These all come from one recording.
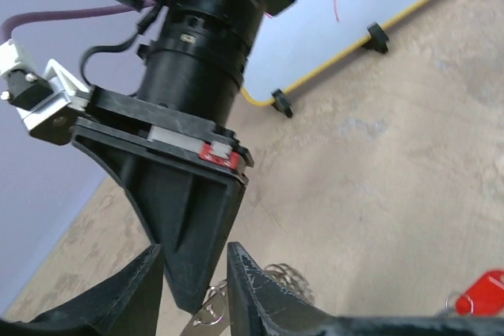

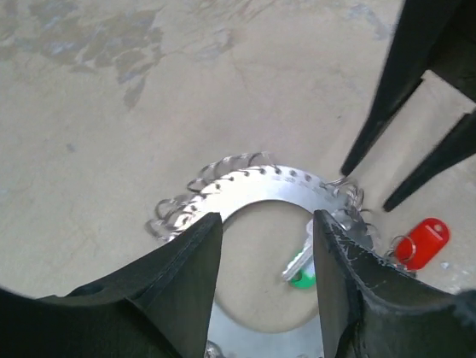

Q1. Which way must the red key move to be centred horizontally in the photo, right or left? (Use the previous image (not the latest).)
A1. Left

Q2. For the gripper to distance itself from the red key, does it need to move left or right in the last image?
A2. Left

